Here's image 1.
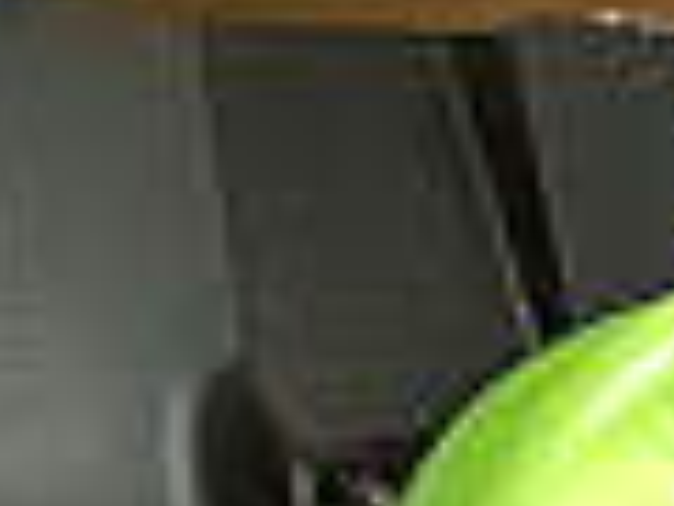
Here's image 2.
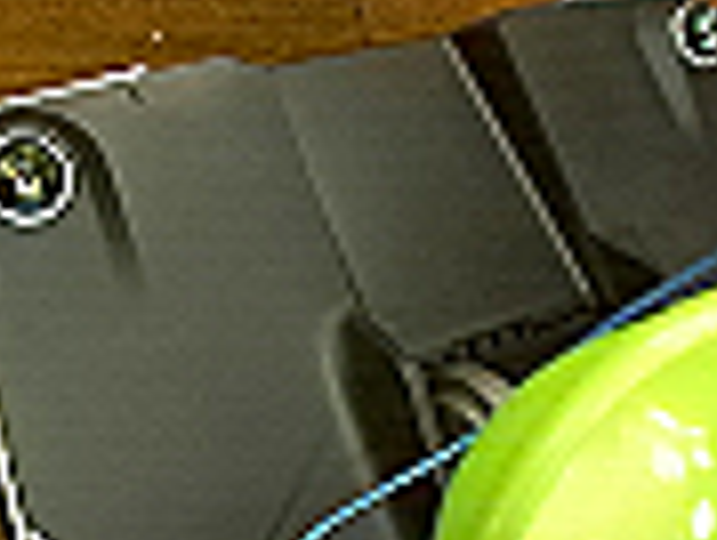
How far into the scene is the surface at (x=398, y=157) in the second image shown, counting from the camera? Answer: 553mm from the camera.
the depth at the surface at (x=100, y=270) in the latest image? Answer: Its depth is about 420mm.
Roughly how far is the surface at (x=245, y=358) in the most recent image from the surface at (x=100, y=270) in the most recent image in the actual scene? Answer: ~100mm
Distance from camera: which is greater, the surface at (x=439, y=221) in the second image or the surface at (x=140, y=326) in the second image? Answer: The surface at (x=439, y=221) in the second image is more distant.
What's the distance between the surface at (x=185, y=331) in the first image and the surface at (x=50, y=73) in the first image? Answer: About 136mm apart.
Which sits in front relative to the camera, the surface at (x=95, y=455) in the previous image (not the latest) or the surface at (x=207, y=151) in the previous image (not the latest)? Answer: That's the surface at (x=95, y=455) in the previous image (not the latest).
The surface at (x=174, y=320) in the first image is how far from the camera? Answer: Roughly 452mm from the viewpoint.
